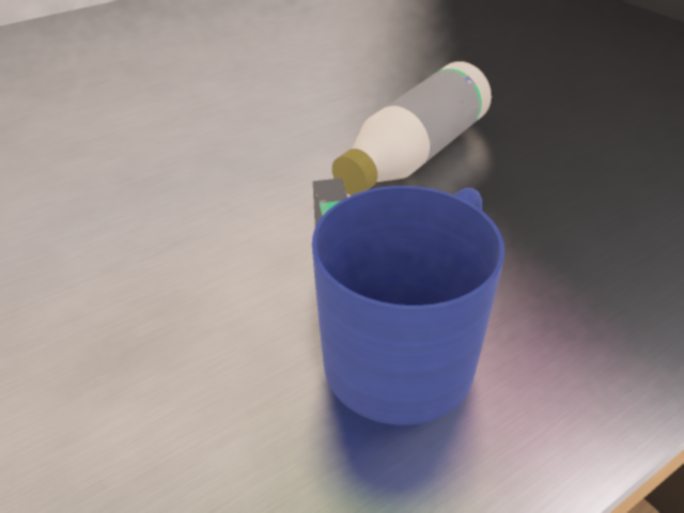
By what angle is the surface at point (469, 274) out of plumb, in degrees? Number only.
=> 2
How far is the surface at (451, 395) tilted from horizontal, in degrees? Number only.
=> 88
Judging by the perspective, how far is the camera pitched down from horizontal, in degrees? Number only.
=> 41
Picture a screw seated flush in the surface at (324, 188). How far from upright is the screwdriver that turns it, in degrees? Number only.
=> 0
